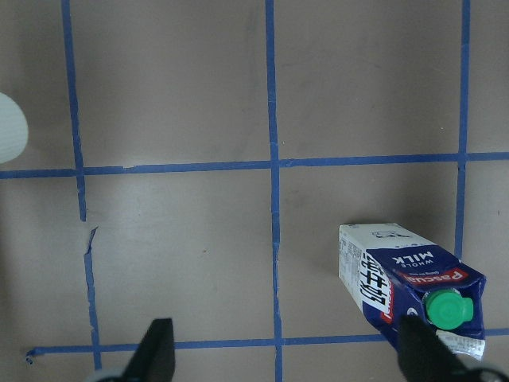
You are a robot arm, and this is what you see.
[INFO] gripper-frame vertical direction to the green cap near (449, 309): down
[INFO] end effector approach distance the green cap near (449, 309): 12 cm
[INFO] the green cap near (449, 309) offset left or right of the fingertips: 14 cm right
